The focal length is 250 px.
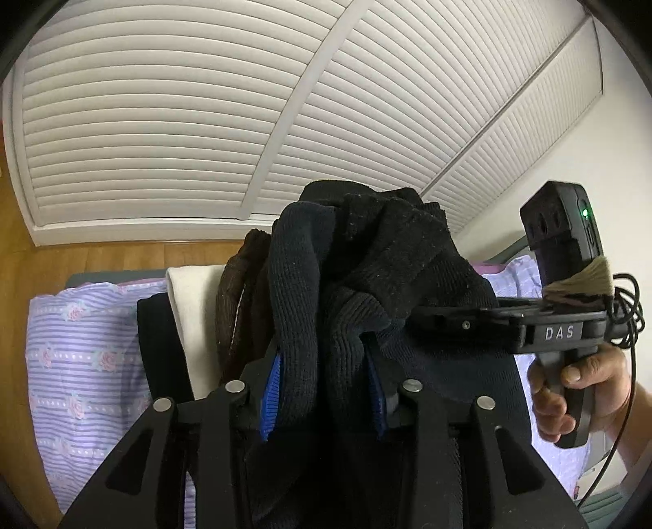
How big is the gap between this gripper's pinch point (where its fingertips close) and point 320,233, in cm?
6.0

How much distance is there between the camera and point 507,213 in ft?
5.350

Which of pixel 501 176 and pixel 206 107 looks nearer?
pixel 206 107

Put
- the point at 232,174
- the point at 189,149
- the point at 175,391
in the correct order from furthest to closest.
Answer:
the point at 232,174
the point at 189,149
the point at 175,391

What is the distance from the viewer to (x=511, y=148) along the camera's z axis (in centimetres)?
110.6

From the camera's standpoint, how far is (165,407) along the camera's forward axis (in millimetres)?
62

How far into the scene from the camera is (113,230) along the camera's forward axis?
2.378ft

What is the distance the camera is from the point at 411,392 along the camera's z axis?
0.076m

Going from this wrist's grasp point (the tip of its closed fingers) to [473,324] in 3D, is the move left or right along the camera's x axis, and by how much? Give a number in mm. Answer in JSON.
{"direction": "right", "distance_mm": 97}

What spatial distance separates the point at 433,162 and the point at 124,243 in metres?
1.502

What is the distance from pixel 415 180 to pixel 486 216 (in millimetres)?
1093

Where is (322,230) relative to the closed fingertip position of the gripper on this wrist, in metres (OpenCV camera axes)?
(0.000, -0.061, 0.011)

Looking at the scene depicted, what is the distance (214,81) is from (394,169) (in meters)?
0.874

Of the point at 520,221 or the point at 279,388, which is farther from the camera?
the point at 520,221

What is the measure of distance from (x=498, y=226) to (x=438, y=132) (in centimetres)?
125.3

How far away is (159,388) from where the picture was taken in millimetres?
187

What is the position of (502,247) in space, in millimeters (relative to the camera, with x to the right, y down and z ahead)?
(1503, -247, 1694)

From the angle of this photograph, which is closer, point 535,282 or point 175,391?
point 175,391

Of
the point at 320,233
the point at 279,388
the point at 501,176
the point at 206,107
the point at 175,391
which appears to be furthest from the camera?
the point at 501,176

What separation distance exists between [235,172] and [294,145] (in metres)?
0.235

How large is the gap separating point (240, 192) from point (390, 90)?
691 mm

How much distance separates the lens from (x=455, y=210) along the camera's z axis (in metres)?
1.615

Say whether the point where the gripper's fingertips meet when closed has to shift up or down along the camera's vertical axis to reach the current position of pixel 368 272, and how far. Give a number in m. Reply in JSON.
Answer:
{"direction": "up", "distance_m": 0.037}

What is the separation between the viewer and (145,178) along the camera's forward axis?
649mm

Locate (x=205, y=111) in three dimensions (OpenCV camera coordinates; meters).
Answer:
(-0.339, -0.480, 0.556)

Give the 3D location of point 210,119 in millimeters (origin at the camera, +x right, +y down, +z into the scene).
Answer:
(-331, -470, 586)

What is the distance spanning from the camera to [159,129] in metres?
0.528
